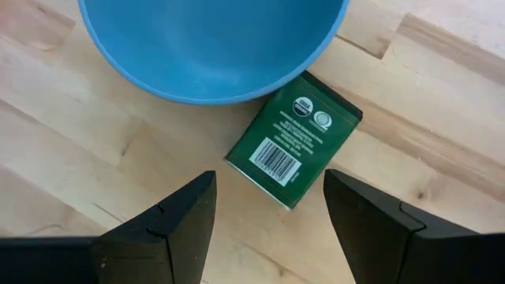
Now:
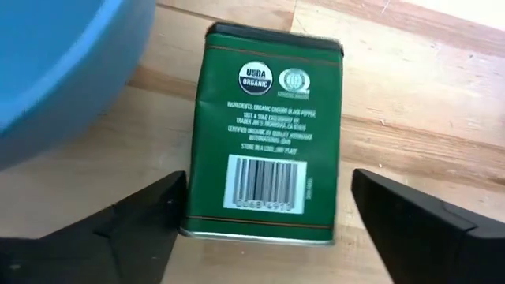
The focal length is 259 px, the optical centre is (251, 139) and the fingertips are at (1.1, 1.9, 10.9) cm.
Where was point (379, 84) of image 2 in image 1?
[439, 105]
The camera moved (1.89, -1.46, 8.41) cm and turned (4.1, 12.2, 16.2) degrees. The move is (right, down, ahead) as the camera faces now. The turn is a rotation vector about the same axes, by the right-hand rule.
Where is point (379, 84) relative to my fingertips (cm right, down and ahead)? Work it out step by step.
Match in image 1: (439, 105)
Lens distortion: small
With the camera's turn undone = (439, 105) rotated by (-4.1, -12.2, -16.2) degrees = (352, 89)
Shift in x = 352 − 379 = -27 px
Pixels from centre = 352 − 251 = 101 px
Depth = (focal length × move right − pixels from centre × move ahead) ÷ shift = (259 × 1.89 − 101 × 8.41) ÷ (-27) = (489.51 − 849.41) ÷ (-27) = -359.9 ÷ (-27) = 13.3 cm
Right of the camera = (x − centre x) × depth ÷ focal length = (379 − 251) × 13.3 ÷ 259 = 6.6 cm
Down from the camera = (y − centre y) × depth ÷ focal length = (84 − 139) × 13.3 ÷ 259 = -2.8 cm
Offset = (right, down, depth) − fingertips = (6.6, -2.8, 13.3) − (1.1, 1.9, 10.9) = (5.5, -4.7, 2.4) cm
Between the fingers? no
